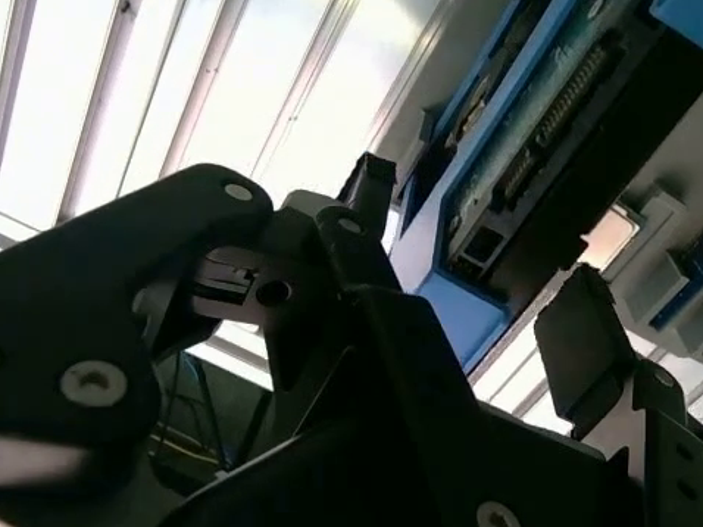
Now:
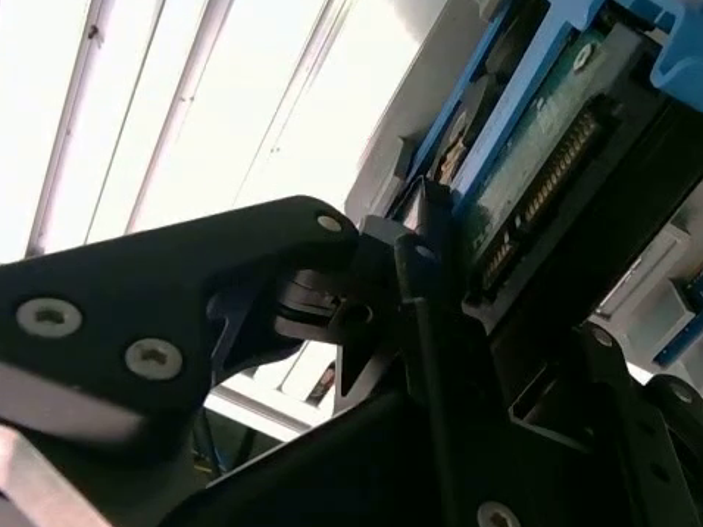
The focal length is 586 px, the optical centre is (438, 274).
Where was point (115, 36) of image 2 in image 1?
[146, 11]
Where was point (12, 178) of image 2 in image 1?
[47, 145]
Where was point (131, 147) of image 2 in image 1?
[159, 117]
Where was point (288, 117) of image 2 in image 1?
[308, 89]
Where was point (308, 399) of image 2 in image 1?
hidden
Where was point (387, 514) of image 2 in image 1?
on the gripper
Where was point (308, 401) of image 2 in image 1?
hidden
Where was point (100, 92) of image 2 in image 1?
[131, 63]
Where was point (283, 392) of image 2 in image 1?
hidden
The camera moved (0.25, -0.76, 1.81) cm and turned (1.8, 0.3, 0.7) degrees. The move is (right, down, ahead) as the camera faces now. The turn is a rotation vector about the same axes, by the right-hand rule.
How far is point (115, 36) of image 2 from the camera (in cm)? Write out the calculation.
In image 1: (146, 11)
Lens distortion: small
Corrected for the turn = (146, 11) rotated by (-1.8, -0.3, -0.7) degrees = (143, 36)
Parallax in x = 143 - 115 = 28 px
Pixels from centre = 143 - 438 = -295 px
Depth = (focal length · move right - pixels from centre · move ahead) / parallax = (586 · 0.25 - (-295) · 1.81) / 28 = (146.5 - (-533.95)) / 28 = 680.45 / 28 = 24.3 cm
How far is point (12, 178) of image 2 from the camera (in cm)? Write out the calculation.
In image 1: (47, 145)
Lens distortion: small
Corrected for the turn = (47, 145) rotated by (-1.8, -0.3, -0.7) degrees = (44, 169)
Parallax in x = 44 - 12 = 32 px
Pixels from centre = 44 - 438 = -394 px
Depth = (focal length · move right - pixels from centre · move ahead) / parallax = (586 · 0.25 - (-394) · 1.81) / 32 = (146.5 - (-713.14)) / 32 = 859.64 / 32 = 26.9 cm
